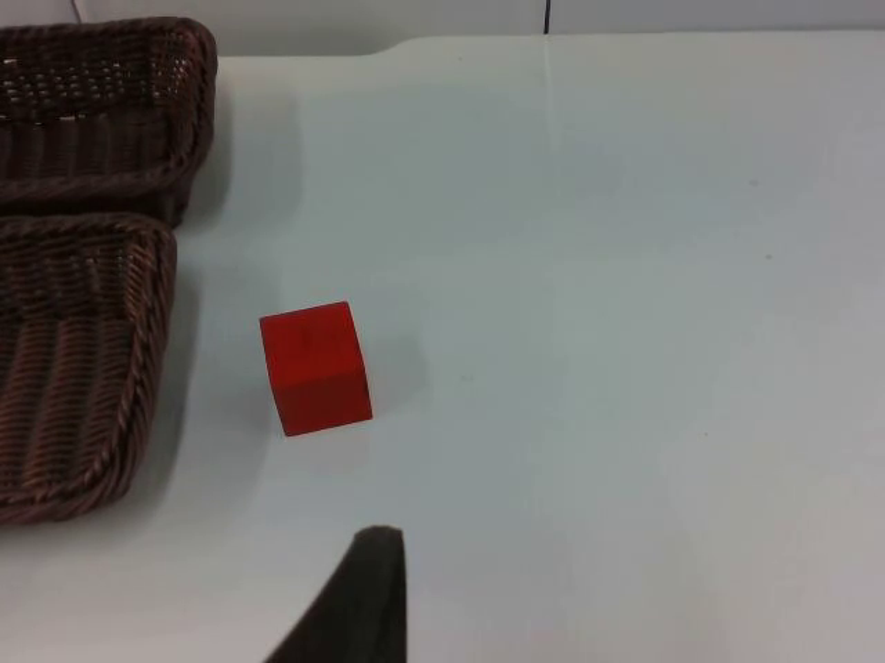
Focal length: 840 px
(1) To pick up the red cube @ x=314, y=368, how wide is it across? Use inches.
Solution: About 1.9 in
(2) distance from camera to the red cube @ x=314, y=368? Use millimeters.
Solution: About 432 mm
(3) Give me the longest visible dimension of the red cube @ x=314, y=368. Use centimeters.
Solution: About 6.7 cm
